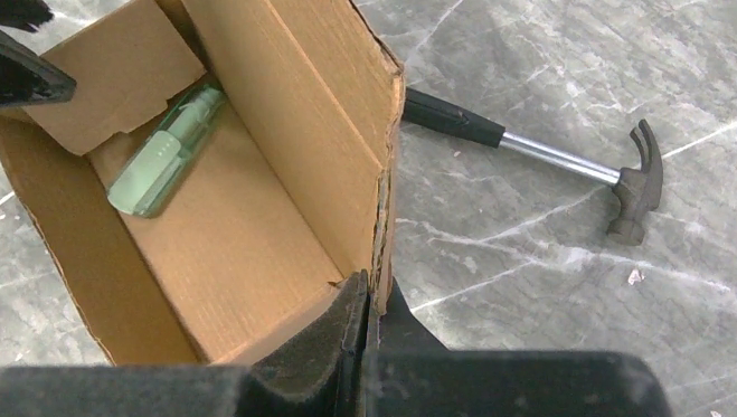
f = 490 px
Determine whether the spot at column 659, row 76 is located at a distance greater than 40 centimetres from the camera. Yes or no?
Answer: No.
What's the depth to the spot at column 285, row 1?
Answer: Roughly 14 centimetres from the viewpoint.
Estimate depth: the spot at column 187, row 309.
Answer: About 26 centimetres.
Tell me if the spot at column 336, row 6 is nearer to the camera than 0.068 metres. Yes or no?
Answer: No.
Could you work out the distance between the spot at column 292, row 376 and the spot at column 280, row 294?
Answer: It's about 19 centimetres.
